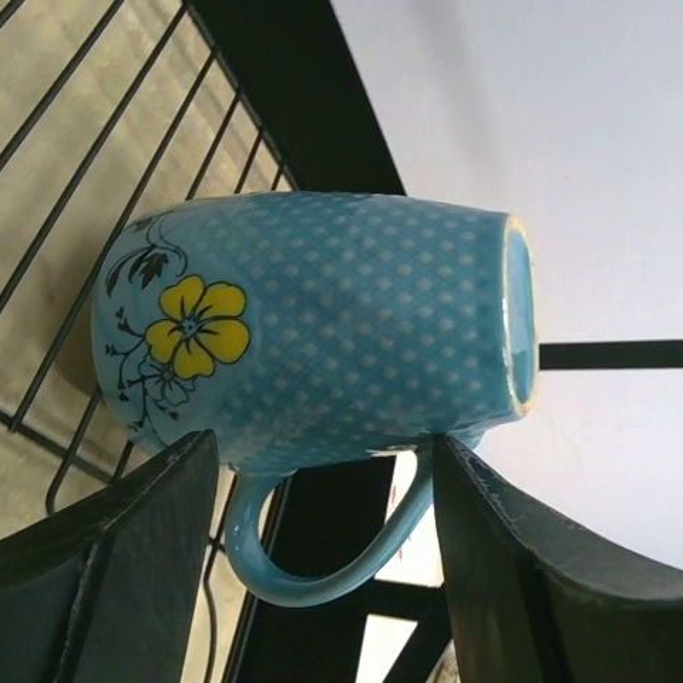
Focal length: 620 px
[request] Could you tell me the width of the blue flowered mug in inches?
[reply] About 4.1 inches.
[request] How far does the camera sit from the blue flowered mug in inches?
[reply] About 5.5 inches.
